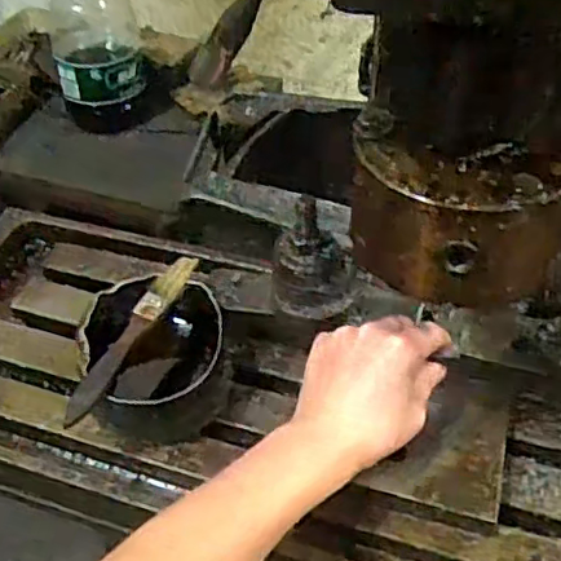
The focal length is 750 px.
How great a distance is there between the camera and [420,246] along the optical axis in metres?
0.40

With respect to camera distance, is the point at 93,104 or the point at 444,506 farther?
the point at 93,104

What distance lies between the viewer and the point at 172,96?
157.8cm

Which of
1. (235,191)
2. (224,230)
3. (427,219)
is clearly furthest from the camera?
(224,230)

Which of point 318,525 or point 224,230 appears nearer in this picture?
point 318,525

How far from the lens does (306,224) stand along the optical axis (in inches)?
19.76

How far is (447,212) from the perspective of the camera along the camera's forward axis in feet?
1.24

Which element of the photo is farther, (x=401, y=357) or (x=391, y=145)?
(x=401, y=357)

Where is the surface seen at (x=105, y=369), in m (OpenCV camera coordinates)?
(-0.115, 0.058, 0.492)

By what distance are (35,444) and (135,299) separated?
0.13m

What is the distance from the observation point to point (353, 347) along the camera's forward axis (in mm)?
454

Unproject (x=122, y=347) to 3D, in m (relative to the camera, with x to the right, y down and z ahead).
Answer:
(-0.106, 0.045, 0.502)

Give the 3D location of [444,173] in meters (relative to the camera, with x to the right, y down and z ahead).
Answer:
(0.085, -0.056, 0.397)

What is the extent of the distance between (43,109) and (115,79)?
22.0 centimetres

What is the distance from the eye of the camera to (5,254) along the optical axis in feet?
2.24

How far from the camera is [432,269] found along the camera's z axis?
0.41m

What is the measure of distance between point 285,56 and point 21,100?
0.62m

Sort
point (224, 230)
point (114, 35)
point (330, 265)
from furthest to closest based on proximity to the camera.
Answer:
point (114, 35) > point (224, 230) > point (330, 265)

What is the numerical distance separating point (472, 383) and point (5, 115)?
1.35 metres

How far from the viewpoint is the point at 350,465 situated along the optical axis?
429 mm

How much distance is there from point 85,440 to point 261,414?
126 mm

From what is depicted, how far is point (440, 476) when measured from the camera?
0.48 metres

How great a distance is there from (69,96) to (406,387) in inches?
48.42
